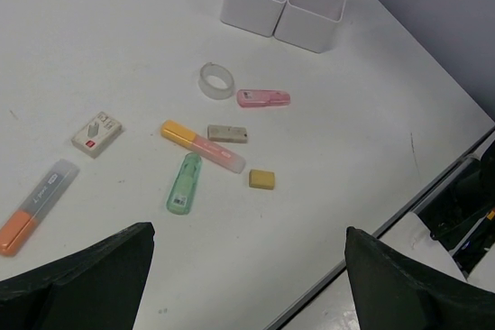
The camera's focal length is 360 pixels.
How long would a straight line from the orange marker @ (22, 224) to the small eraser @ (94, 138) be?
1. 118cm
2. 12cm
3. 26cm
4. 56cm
2
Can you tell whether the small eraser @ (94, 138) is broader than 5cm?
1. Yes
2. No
2
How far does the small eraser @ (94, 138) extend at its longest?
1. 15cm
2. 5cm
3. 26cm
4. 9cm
2
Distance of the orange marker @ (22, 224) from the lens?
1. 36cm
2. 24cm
1
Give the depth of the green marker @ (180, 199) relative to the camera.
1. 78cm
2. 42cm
2
